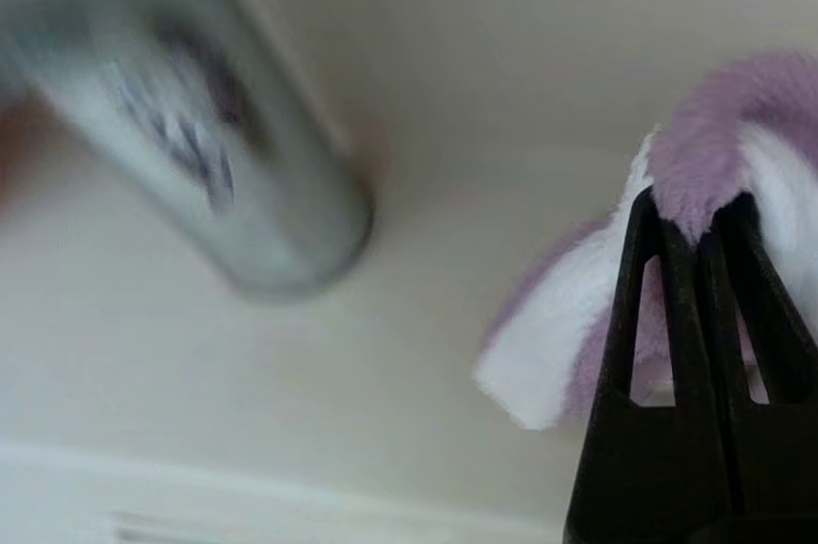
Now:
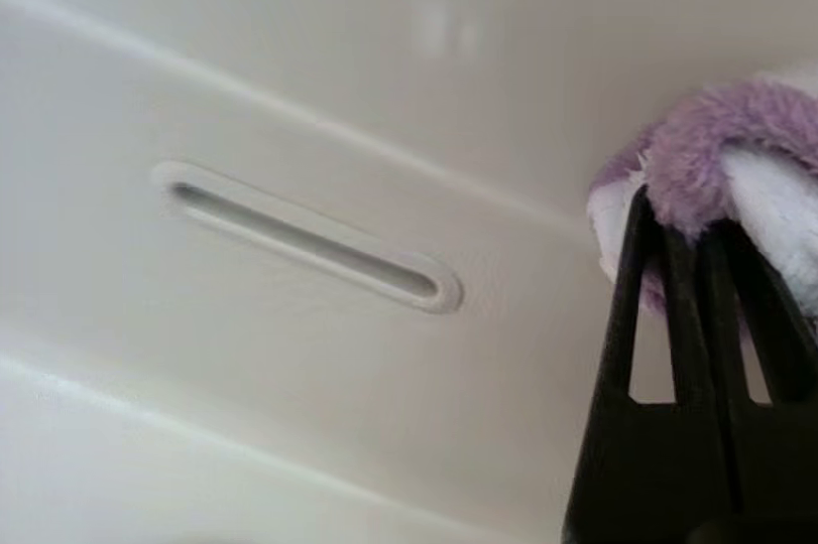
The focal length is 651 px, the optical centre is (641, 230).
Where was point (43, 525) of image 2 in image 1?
out of view
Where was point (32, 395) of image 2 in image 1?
out of view
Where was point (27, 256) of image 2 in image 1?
out of view
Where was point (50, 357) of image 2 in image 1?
out of view
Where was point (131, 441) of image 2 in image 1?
out of view
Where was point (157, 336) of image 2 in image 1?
out of view
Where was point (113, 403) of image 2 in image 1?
out of view
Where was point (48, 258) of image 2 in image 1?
out of view
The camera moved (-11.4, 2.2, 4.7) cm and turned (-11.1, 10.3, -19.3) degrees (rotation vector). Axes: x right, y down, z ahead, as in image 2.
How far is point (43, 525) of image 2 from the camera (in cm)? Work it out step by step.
Same point in image 1: out of view, so can't triangulate
Depth ≈ 16.3 cm
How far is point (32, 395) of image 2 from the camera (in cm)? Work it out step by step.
Same point in image 1: out of view, so can't triangulate
Depth ≈ 17.2 cm
